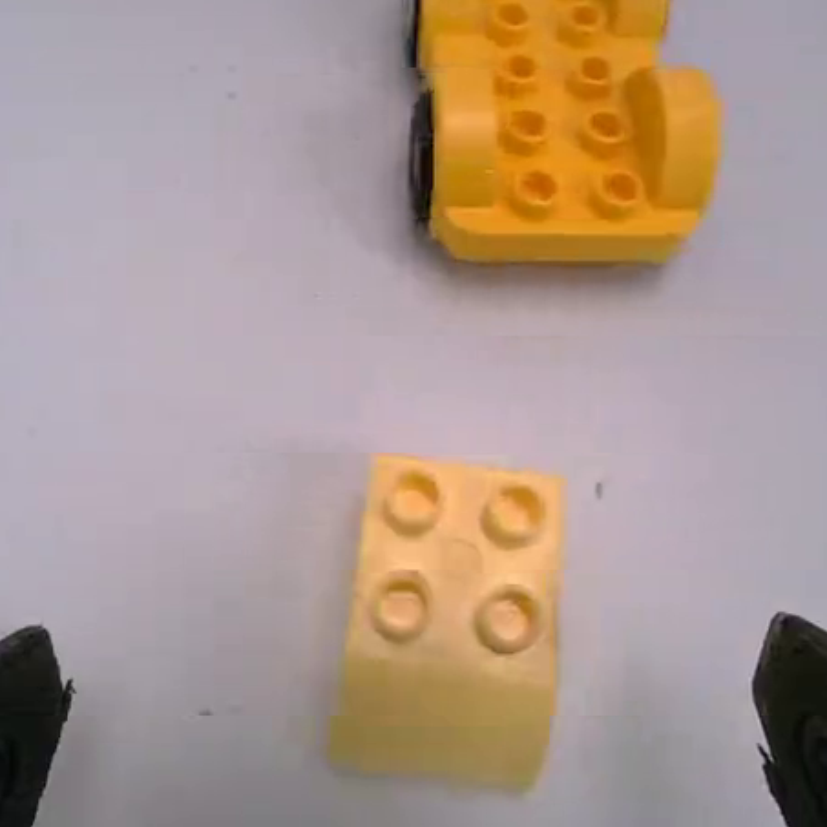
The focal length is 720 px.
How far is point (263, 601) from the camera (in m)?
0.13
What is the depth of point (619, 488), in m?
0.14
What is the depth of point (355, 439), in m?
0.14
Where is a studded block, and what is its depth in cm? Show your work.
Pixel: (453, 619)
Endpoints: (434, 778), (475, 466)
Size in the image = sqrt((475 - 434)**2 + (778 - 466)**2) = 315 px
Real size ~ 5.1 cm
Distance = focal length * real size / size in the image = 720 * 5.1 / 315 = 11.7 cm
